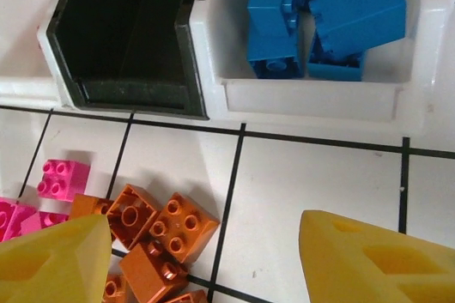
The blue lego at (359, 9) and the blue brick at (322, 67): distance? 4.2 cm
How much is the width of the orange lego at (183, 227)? 3.4 cm
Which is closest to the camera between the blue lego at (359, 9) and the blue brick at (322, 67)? the blue lego
